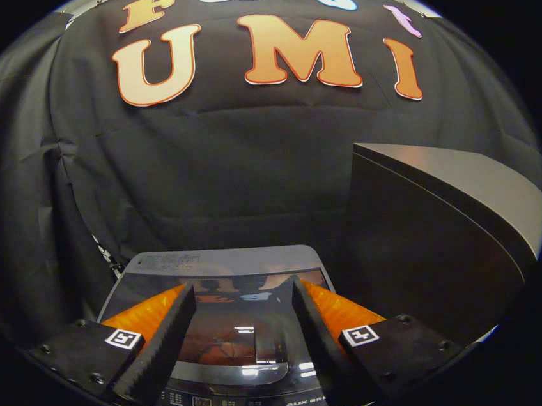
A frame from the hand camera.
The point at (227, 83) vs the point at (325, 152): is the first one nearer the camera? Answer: Yes
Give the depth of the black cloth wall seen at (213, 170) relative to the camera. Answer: 589 millimeters
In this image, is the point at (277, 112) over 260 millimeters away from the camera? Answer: Yes
